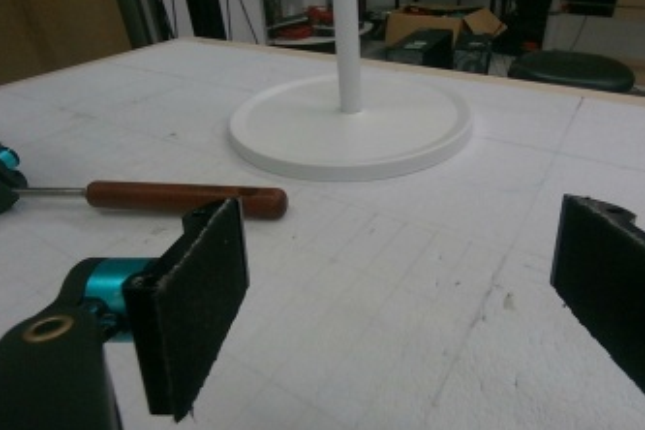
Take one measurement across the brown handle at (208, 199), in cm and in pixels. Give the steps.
Real size ≈ 12.7 cm
Opposite edges: (85, 192), (287, 204)
Apparent size = √((287 - 85)² + (204 - 192)²) = 202 px
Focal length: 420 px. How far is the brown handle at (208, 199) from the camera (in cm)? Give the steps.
Distance = focal length · real size / apparent size = 420 · 12.7 / 202 = 26.4 cm
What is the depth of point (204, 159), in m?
0.33
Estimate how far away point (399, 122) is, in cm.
34.3
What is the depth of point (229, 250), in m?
0.09
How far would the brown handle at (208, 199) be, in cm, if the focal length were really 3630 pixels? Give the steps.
Distance = focal length · real size / apparent size = 3630 · 12.7 / 202 = 228.2 cm
